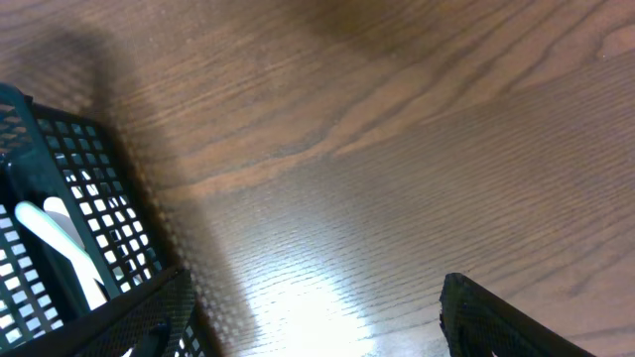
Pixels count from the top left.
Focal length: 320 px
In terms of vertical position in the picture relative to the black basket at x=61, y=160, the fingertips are further down.
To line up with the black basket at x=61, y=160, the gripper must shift left.
